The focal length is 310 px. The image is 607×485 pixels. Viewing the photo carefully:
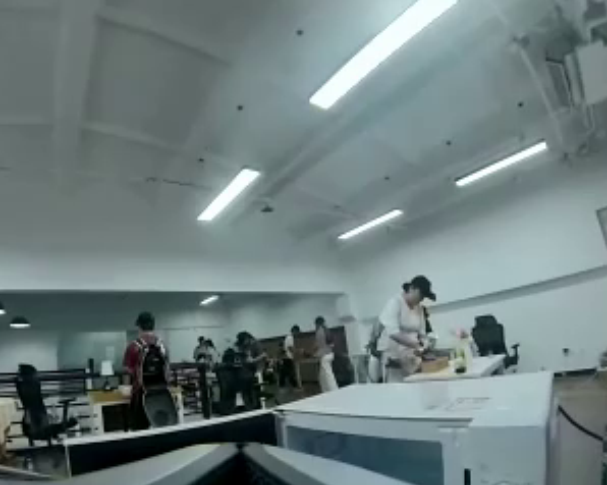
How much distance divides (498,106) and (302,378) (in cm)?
546.8

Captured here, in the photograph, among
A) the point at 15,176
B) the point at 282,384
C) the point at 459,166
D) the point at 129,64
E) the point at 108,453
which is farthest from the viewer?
the point at 282,384

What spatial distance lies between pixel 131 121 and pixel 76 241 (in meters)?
1.92

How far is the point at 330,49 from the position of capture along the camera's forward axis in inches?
114.69

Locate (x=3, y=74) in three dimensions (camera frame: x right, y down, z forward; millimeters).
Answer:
(-2772, -1819, 2026)

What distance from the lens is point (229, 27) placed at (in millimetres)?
2506

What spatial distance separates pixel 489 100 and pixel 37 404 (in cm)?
624.7

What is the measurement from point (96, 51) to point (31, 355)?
510.5cm

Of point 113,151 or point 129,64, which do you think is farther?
point 113,151

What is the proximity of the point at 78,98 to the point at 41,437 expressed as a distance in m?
3.68

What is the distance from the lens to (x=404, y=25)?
71.46 inches

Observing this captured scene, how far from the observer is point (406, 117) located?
3728 mm

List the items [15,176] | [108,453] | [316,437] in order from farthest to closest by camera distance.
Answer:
1. [15,176]
2. [316,437]
3. [108,453]

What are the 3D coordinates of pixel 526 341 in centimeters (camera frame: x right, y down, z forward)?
(349.8, 136.8, 423.1)

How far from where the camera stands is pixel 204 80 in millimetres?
2983

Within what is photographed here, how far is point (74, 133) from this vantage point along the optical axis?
114.82 inches

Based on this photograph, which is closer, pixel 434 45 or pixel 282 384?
pixel 434 45

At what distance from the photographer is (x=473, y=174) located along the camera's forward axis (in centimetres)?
390.4

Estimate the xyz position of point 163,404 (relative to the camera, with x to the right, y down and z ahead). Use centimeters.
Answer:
(-129.7, 152.4, 245.1)

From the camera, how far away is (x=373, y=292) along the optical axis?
6168mm

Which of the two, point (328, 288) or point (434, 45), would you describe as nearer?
point (434, 45)

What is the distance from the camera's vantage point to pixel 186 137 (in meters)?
3.66

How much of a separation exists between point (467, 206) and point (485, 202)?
0.32 m
